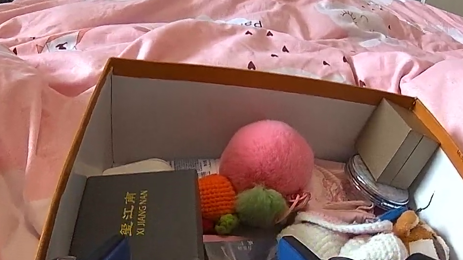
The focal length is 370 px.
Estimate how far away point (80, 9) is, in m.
0.627
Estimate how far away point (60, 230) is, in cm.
16.3
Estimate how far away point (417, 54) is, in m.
0.724
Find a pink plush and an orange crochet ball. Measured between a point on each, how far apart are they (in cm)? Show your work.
Pink plush: pixel (270, 154), depth ≈ 27.6 cm
Orange crochet ball: pixel (216, 192), depth ≈ 27.9 cm
Difference across the image ≈ 5.0 cm
Depth difference = 27.9 − 27.6 = 0.3 cm
Total distance = √(difference across the image² + depth difference²) = √(5.0² + 0.3²) = 5.0 cm
